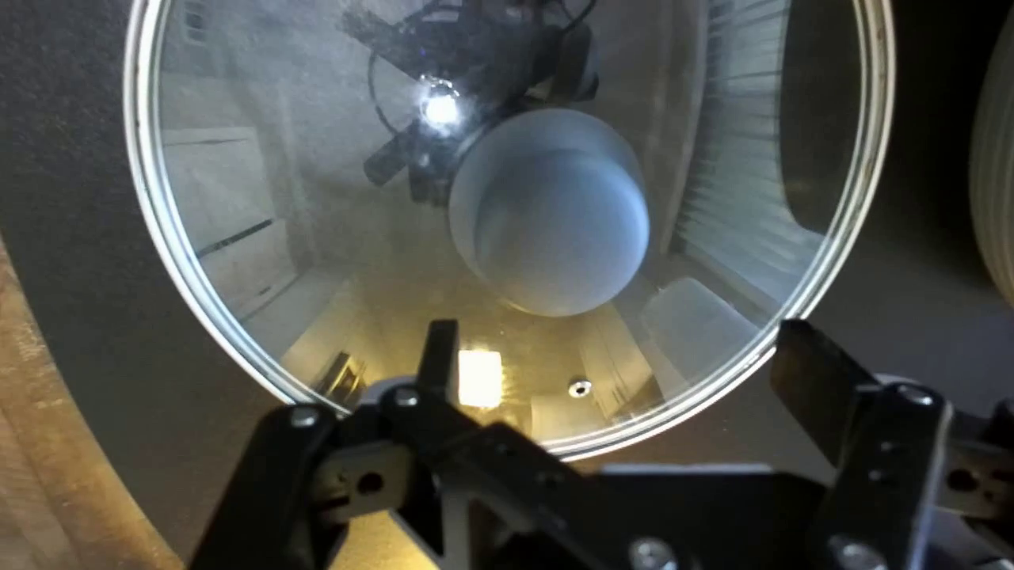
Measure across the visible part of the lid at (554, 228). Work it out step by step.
Actual size ~ 27.2 cm
Edge pixels: (150, 228), (858, 228)
Apparent size = 858 - 150 = 708 px
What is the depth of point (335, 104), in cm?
20.4
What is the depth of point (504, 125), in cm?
20.6
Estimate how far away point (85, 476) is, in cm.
121.4
